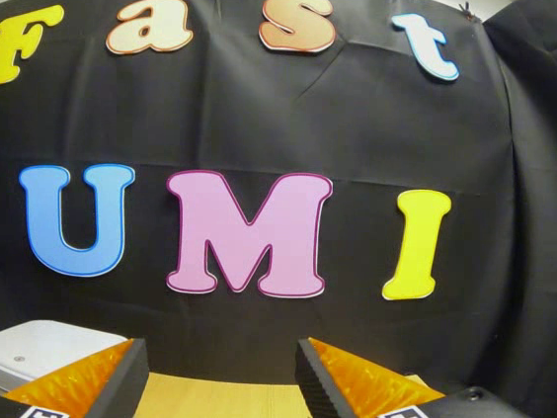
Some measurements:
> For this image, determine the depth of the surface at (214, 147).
66.8 cm
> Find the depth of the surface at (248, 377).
72.1 cm
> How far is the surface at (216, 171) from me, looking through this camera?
66.7 cm
